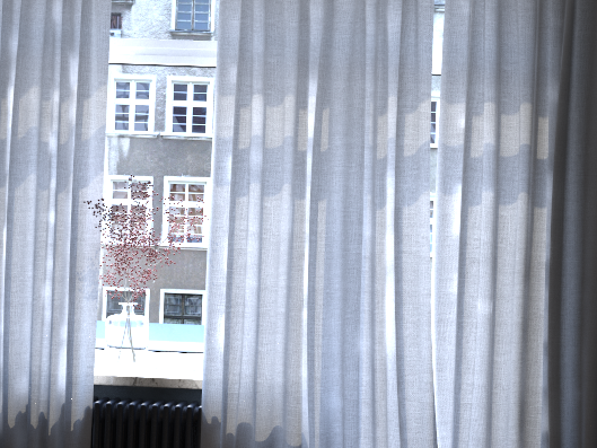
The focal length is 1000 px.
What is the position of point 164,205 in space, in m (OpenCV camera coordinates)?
(-0.58, -0.08, 4.39)

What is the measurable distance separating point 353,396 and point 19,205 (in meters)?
1.51

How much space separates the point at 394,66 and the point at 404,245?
0.71 m

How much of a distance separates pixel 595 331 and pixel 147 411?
1.79 m

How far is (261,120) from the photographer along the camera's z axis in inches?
156

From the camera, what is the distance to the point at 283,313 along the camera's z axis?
3.94m

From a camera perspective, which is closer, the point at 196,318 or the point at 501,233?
the point at 501,233

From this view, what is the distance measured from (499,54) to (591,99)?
40cm

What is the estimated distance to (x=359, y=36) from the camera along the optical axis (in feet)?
12.7

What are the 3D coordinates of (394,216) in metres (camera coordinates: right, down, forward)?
(0.37, -0.03, 3.86)

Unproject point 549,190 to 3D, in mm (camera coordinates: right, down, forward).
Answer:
(977, -132, 3853)

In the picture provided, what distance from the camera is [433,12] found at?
429 cm

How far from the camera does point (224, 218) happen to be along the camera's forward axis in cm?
396

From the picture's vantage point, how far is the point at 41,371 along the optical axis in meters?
4.01

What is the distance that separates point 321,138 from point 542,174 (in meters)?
0.87

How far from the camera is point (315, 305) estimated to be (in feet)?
12.7

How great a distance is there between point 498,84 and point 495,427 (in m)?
1.33

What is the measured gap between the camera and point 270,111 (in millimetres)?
3915

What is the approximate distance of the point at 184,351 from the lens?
437 centimetres

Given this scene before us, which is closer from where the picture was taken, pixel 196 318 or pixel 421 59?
pixel 421 59
